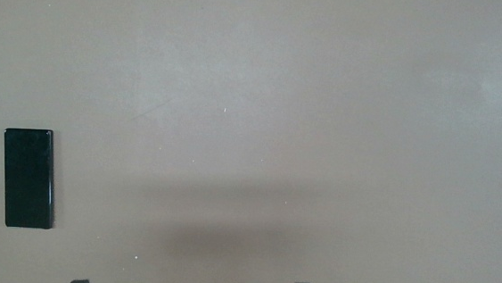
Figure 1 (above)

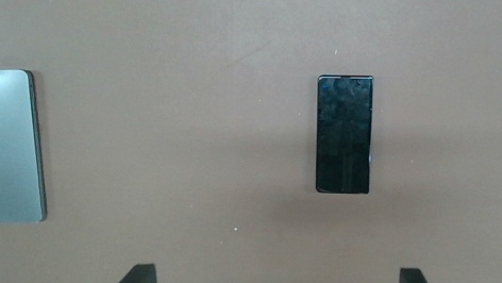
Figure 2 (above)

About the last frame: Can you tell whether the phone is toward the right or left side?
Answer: Right.
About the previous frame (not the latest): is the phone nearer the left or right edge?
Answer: Left.
